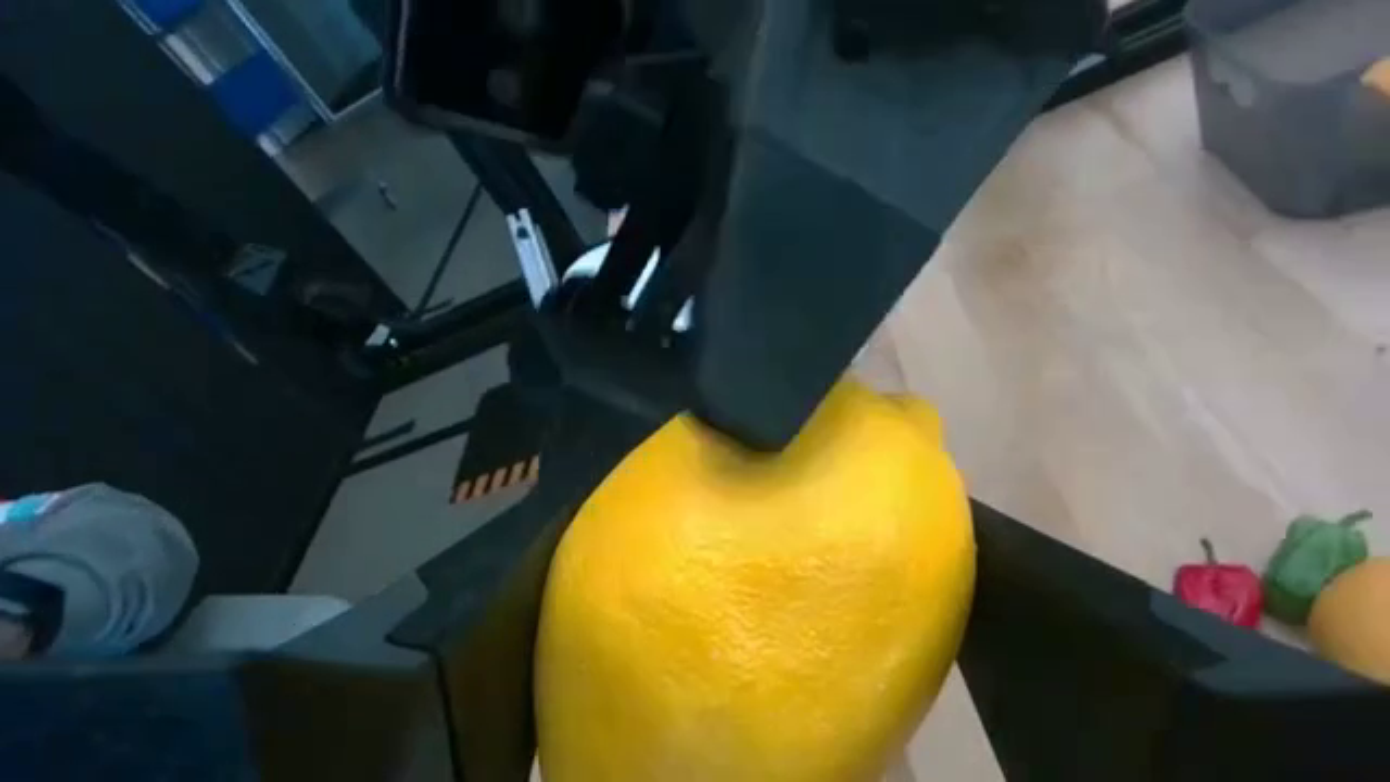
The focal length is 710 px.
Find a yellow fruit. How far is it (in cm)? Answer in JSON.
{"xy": [754, 611], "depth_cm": 7.6}
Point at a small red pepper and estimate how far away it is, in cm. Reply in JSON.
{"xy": [1219, 587], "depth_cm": 24.5}
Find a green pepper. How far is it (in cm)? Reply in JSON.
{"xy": [1325, 544], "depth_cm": 23.8}
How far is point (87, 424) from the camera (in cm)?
193.5
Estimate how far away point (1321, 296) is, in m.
0.328
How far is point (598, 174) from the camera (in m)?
0.162
